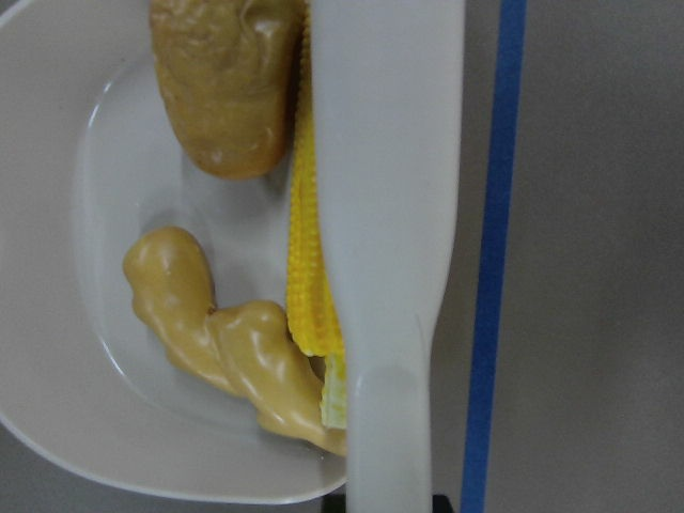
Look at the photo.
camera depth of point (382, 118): 11.8 cm.
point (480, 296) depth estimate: 21.2 cm.
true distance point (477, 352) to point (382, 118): 13.1 cm.
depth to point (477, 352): 21.3 cm.
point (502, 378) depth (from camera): 21.0 cm.
